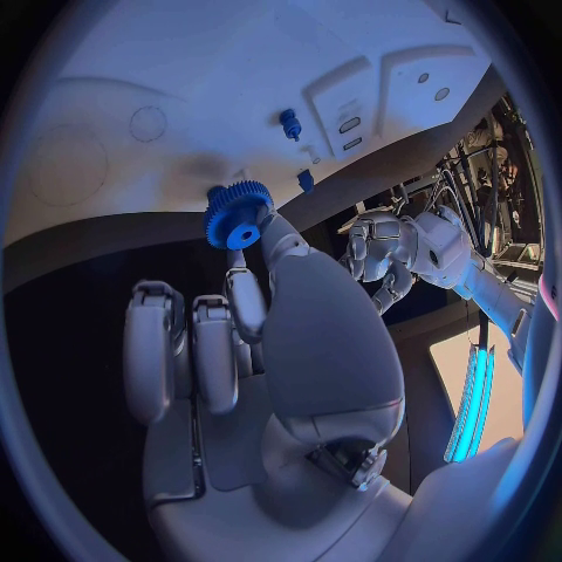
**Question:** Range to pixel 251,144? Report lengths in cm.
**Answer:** 11.8

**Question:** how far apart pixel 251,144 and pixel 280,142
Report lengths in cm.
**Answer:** 3.0

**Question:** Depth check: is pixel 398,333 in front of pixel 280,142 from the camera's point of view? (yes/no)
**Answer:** no

